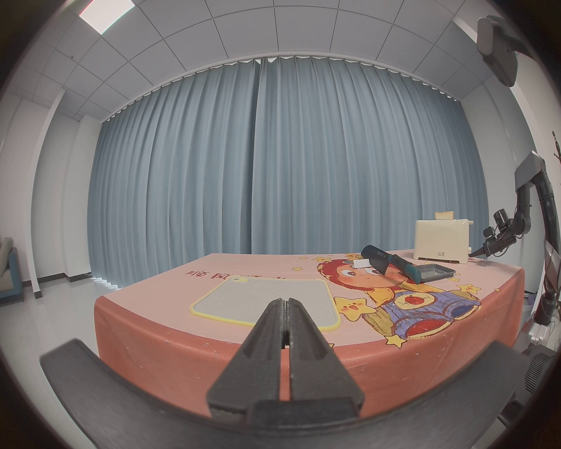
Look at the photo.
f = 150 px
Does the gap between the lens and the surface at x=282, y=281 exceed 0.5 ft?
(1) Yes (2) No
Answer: 1
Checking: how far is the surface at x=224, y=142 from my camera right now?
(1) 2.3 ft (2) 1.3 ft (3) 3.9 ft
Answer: 3
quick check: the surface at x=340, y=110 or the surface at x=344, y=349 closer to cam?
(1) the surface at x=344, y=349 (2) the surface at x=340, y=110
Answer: 1
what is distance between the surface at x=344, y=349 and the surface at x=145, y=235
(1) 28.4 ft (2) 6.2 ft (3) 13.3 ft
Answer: 2
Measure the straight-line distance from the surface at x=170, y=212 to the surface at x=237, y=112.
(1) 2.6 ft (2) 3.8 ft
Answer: 2
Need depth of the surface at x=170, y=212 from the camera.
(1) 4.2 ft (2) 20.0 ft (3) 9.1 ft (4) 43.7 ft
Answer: 1
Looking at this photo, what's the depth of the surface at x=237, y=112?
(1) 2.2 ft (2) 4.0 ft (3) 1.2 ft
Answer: 2
